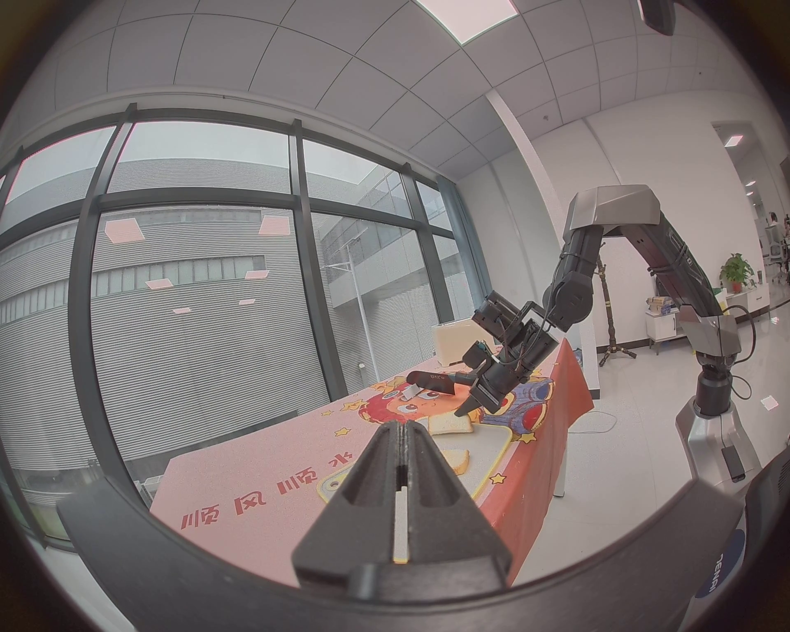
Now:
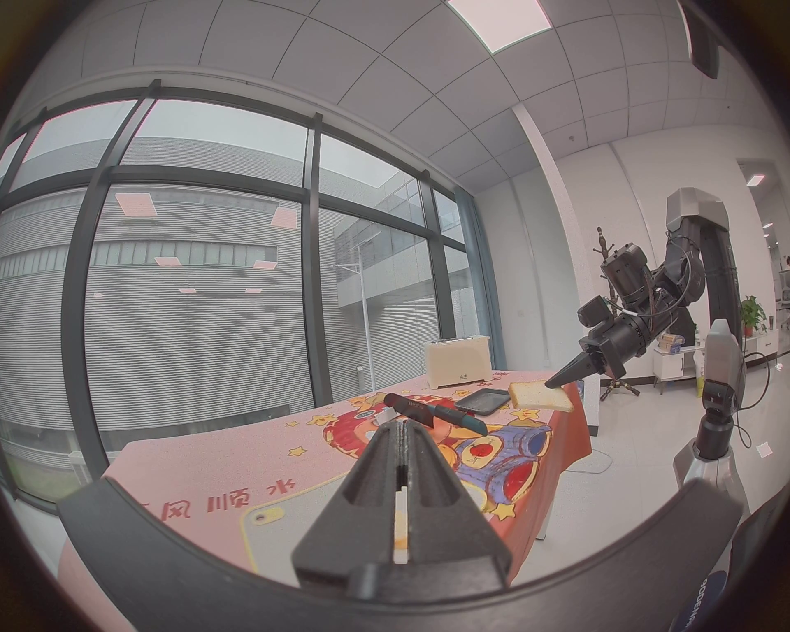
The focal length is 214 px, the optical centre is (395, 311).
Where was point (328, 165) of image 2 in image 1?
[311, 168]
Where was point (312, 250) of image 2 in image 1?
[309, 254]
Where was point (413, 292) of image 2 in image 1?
[406, 283]
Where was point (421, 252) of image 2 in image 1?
[409, 243]
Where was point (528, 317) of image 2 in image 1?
[520, 294]
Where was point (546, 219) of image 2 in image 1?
[528, 199]
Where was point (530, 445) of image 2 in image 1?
[537, 394]
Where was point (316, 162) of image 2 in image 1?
[302, 168]
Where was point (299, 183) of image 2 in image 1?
[287, 190]
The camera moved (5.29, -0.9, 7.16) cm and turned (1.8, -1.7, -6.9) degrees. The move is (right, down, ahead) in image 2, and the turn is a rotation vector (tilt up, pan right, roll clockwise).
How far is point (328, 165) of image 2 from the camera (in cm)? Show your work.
In image 1: (311, 168)
Lens distortion: too large to triangulate
Depth ≈ 163.2 cm
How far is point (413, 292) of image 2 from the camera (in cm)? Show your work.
In image 1: (406, 283)
Lens distortion: small
Without the rotation = (406, 283) rotated by (-1.8, 1.7, 6.9) degrees = (415, 292)
Disparity in x = 415 − 413 = 2 px, too small to triangulate
Depth ≈ 205.8 cm
